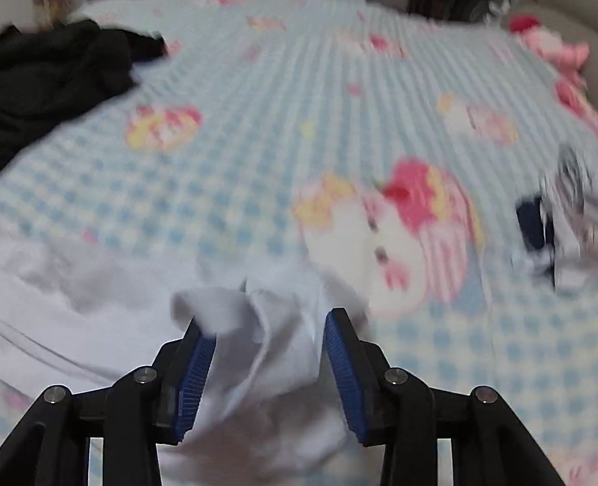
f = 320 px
| lens-to-surface at <416, 299> distance | 8.6 inches |
| depth at the surface at <337, 144> | 12.8 inches |
| the surface at <527, 310> z-depth | 8.6 inches |
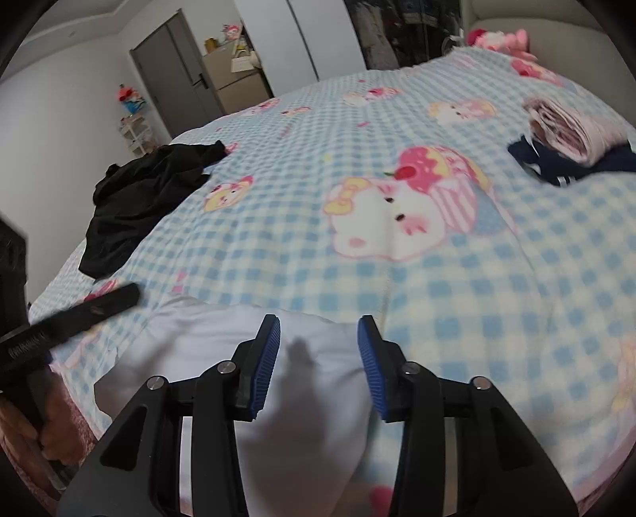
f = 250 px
| lens-to-surface at <418, 394> distance | 2.4 inches |
| depth at the surface at <218, 333> | 5.7 inches |
| the surface at <456, 384> z-depth | 2.7 inches |
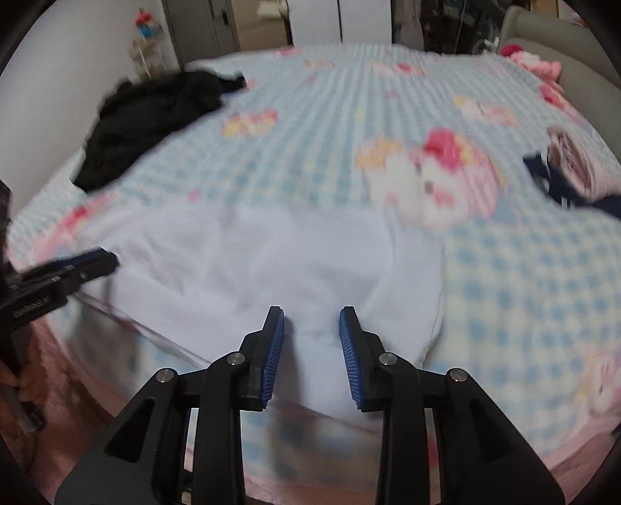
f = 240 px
| lens-to-surface at <140, 318> distance | 5.8 inches |
| depth at the surface at <175, 242> | 7.5 inches |
| the surface at <198, 232> z-depth | 7.7 inches |
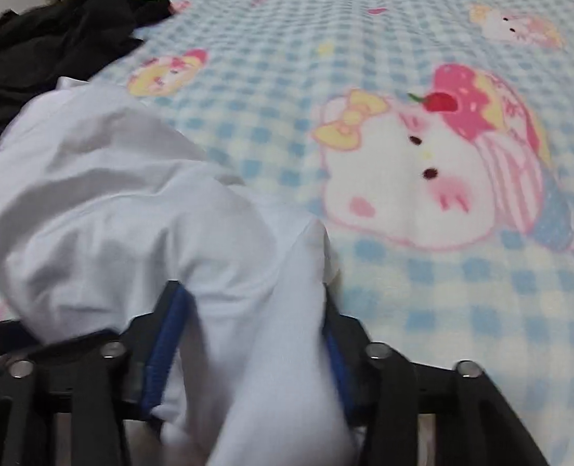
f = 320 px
| lens-to-surface at <363, 389> distance | 2.9 inches |
| depth at the surface at <299, 305> | 4.2 inches |
| the surface at <393, 372> z-depth | 2.9 inches |
